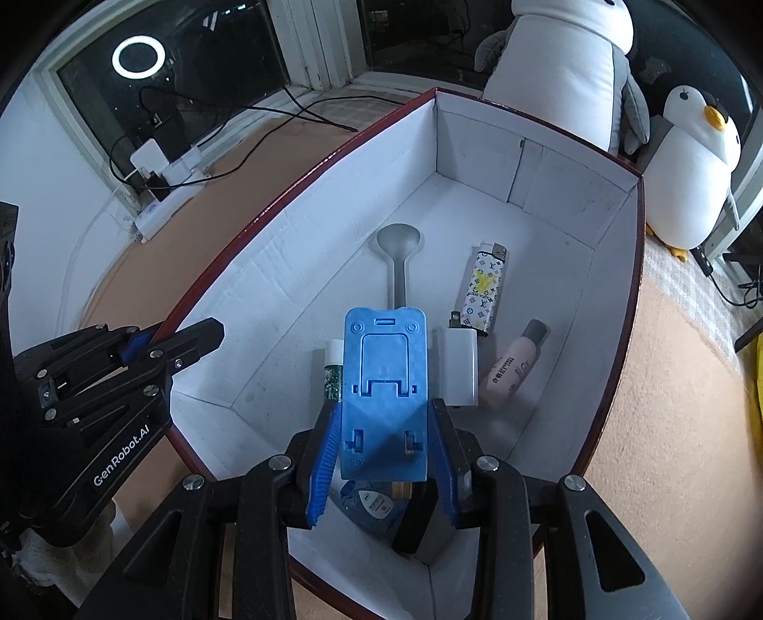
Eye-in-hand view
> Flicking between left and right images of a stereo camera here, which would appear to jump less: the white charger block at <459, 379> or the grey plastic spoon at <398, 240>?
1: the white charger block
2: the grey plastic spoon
2
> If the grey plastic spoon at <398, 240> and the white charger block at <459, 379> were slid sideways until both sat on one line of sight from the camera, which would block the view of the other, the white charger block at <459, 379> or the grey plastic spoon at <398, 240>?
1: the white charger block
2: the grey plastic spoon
1
